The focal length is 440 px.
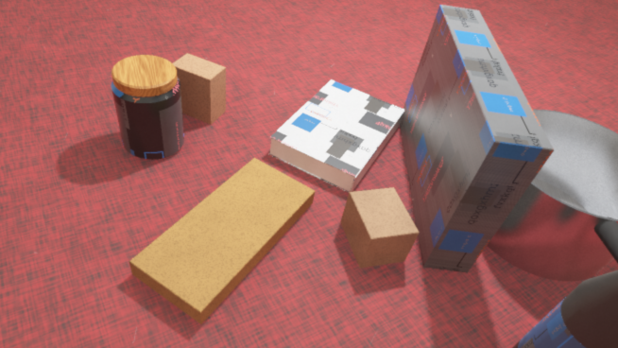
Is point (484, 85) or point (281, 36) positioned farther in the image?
point (281, 36)

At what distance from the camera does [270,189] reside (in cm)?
55.1

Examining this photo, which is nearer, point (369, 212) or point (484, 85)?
point (484, 85)

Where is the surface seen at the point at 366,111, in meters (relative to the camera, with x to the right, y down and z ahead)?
(0.088, -0.098, 0.697)

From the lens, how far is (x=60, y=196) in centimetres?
52.7

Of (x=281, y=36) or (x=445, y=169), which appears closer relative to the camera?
(x=445, y=169)

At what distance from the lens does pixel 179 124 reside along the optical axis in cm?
58.5

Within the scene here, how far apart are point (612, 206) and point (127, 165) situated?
654mm

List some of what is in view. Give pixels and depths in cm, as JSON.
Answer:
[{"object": "pot", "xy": [575, 234], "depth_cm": 48.7}, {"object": "box", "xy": [466, 141], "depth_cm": 45.8}, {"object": "jar", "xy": [148, 106], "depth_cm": 53.2}]

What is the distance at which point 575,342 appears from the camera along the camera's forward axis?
353mm

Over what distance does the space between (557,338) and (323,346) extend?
0.683 ft

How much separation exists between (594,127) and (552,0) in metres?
0.864

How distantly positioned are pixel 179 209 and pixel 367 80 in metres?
0.449

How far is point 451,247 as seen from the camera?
499mm

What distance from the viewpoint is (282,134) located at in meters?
0.624

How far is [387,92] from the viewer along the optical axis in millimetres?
809

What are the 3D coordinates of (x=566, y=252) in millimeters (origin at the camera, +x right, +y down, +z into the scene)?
(293, 90, 508)

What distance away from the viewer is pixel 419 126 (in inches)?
24.72
